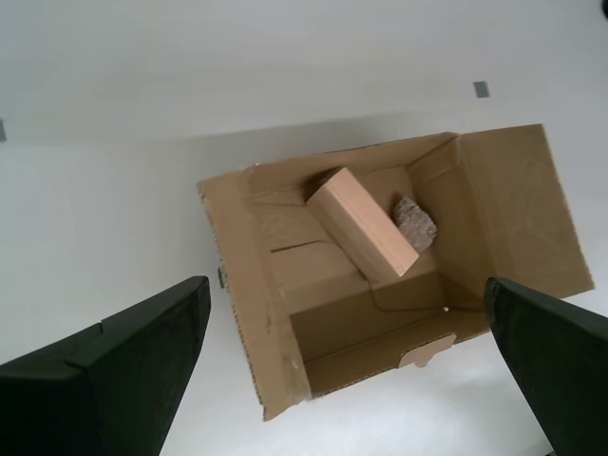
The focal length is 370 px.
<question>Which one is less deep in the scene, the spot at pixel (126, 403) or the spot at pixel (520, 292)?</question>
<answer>the spot at pixel (126, 403)</answer>
